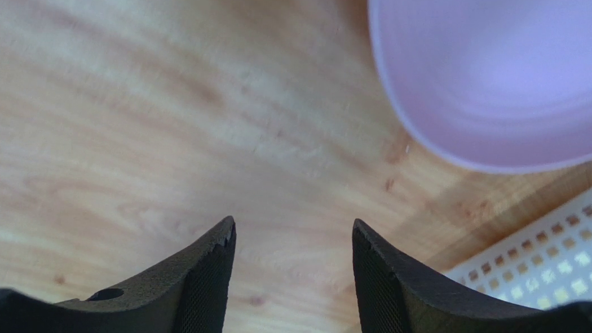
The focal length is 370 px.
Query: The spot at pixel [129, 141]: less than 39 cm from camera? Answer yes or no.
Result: Yes
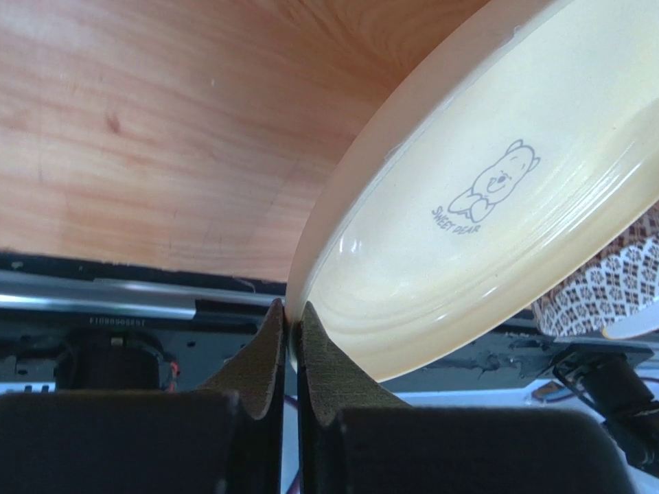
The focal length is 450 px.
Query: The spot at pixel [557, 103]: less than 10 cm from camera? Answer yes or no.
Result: No
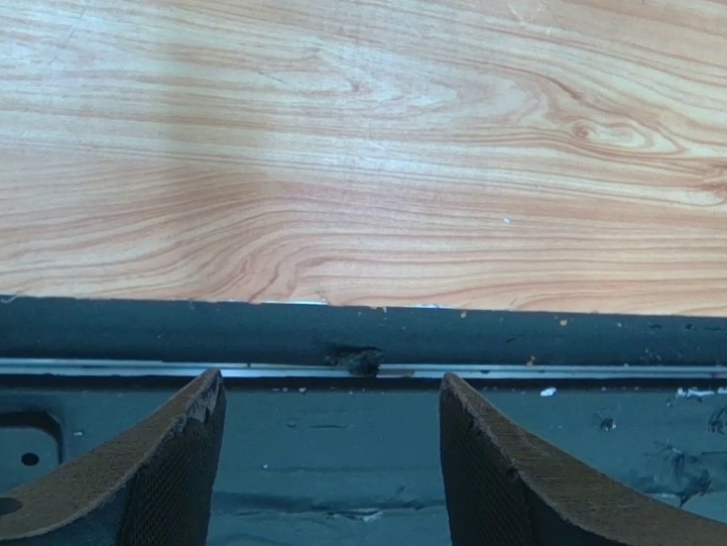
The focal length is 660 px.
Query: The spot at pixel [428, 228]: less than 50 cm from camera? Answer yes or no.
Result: Yes
